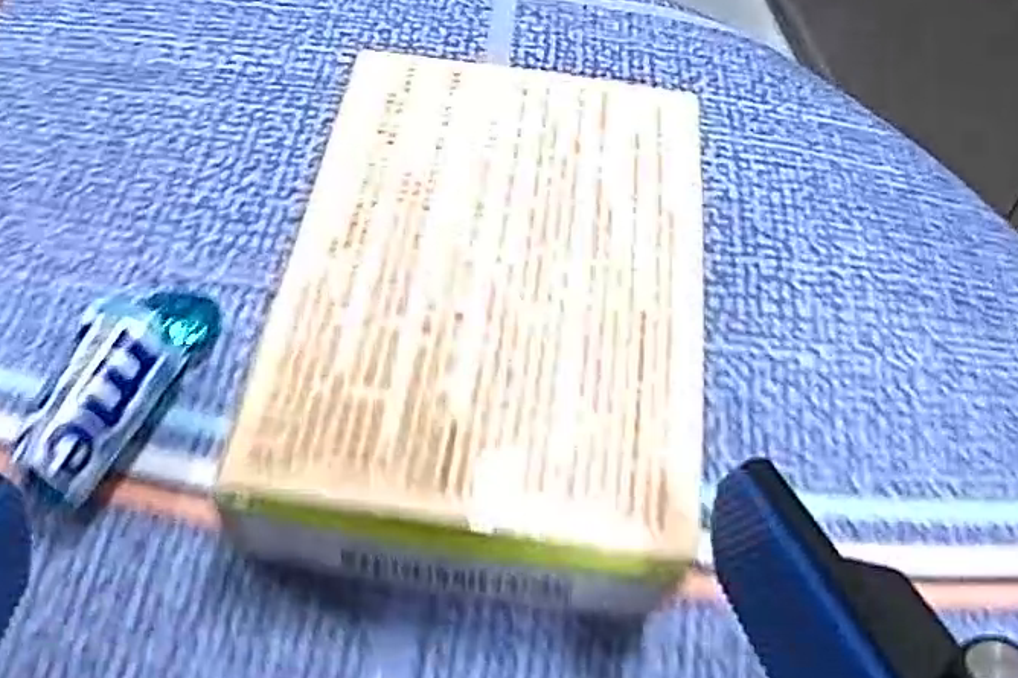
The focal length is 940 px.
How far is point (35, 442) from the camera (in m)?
0.16
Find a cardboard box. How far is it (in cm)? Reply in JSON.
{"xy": [477, 349], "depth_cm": 14.8}
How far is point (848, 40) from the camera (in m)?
0.98
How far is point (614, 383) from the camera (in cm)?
14.5
